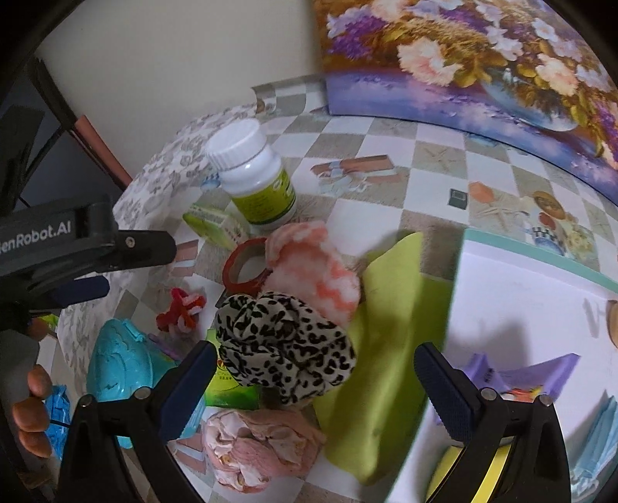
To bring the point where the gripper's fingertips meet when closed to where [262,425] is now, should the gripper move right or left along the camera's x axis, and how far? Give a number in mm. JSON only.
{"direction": "left", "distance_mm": 33}

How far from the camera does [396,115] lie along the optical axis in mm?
269

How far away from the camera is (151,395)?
6.0cm

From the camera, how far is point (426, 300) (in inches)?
6.41

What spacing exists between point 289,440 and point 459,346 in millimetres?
132

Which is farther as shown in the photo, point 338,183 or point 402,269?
point 338,183

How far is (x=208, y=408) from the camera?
0.537ft

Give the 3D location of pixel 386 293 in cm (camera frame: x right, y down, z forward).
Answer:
(4.8, 1.3, 15.0)

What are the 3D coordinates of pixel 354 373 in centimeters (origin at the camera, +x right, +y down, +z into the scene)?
(2.7, 6.5, 14.3)

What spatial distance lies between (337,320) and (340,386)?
0.158 feet

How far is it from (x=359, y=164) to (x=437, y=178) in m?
0.09

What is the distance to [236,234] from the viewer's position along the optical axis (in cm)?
20.8

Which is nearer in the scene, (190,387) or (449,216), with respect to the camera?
(190,387)

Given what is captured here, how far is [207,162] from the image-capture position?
0.34 m

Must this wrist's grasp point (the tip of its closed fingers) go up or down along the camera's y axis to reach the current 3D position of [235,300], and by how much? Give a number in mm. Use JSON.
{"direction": "up", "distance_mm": 21}

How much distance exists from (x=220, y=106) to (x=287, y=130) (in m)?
0.33

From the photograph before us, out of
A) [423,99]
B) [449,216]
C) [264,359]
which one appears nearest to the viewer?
[264,359]

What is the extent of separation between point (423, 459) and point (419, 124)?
373 millimetres

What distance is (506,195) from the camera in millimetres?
180

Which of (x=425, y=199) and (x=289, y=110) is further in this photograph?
(x=289, y=110)

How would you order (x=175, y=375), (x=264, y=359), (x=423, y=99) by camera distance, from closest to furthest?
(x=175, y=375) → (x=264, y=359) → (x=423, y=99)

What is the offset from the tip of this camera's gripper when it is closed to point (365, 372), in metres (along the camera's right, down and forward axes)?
(0.031, 0.025, 0.006)

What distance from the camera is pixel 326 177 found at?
247 mm

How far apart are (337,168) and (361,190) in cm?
4.7

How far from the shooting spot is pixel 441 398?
74 millimetres

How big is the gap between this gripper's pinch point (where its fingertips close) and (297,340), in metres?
0.02

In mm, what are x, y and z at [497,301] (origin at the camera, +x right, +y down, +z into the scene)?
(142, 23, 142)
